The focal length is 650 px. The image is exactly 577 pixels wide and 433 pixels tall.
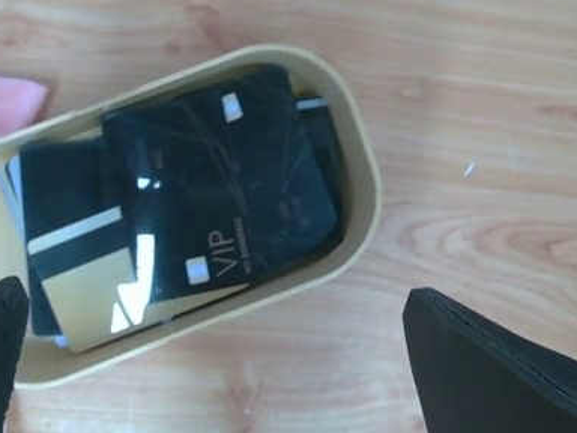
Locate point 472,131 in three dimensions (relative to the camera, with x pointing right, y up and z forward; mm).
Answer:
(89, 42, 329)

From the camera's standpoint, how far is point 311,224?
0.293 metres

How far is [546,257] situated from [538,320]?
0.105 ft

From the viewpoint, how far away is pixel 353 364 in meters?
0.324

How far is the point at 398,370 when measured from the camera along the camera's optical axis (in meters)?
0.329

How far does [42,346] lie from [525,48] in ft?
0.885

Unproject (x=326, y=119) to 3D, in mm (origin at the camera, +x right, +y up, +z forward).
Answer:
(16, 43, 294)

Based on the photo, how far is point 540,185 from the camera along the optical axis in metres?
0.337

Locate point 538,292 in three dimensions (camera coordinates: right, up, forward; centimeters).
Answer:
(12.4, -3.8, 34.0)

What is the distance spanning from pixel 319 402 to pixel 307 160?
0.120 m

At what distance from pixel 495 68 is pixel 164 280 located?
19.1cm

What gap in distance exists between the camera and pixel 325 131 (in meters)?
0.294

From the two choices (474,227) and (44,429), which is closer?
(44,429)

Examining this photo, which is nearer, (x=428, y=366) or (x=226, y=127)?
(x=428, y=366)

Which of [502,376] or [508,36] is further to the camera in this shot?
[508,36]

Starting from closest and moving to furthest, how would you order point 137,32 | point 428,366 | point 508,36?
point 428,366
point 137,32
point 508,36

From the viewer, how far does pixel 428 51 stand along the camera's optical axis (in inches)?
12.67

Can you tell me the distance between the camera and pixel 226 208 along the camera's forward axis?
0.934ft

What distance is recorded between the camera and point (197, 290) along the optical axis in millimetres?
285

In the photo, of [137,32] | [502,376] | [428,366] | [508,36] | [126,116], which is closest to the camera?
[502,376]

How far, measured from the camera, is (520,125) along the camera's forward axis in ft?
1.094

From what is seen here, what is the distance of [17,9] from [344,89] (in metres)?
0.153

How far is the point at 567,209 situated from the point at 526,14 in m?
0.099
